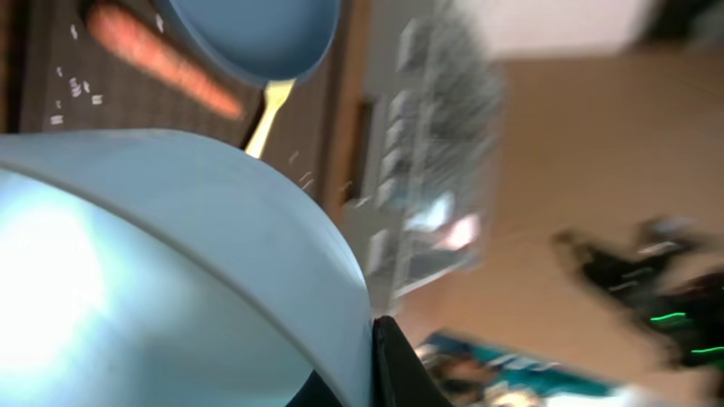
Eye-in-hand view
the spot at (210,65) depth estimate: 12.2 inches
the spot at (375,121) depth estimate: 20.1 inches
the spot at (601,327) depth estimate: 36.2 inches
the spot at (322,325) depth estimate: 2.6 inches
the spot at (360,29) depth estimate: 19.5 inches
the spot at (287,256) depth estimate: 2.7 inches
